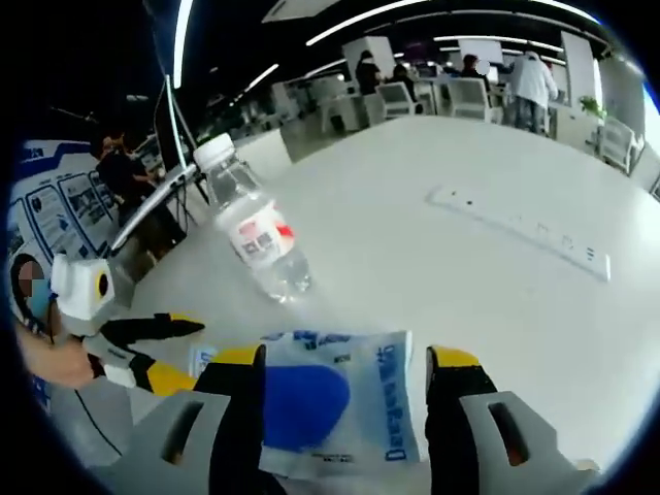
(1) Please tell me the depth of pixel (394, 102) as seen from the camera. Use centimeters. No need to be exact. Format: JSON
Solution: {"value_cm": 229}
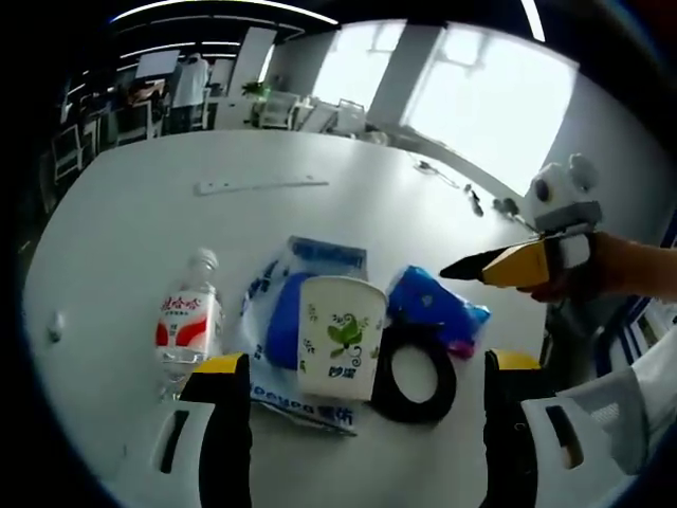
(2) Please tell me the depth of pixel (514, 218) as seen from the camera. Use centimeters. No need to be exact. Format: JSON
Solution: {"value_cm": 117}
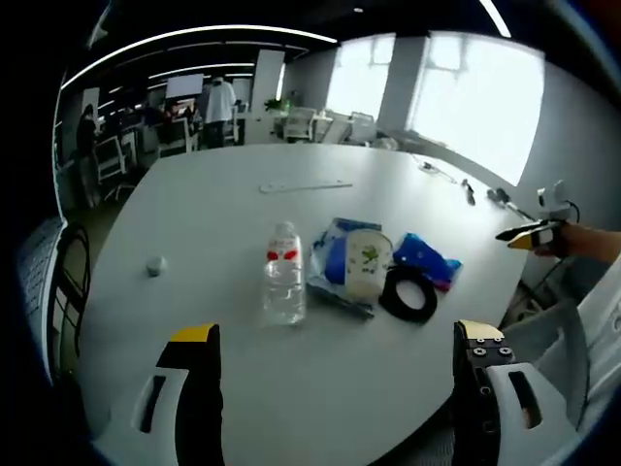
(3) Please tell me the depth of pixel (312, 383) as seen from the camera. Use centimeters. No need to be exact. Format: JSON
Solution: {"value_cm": 18}
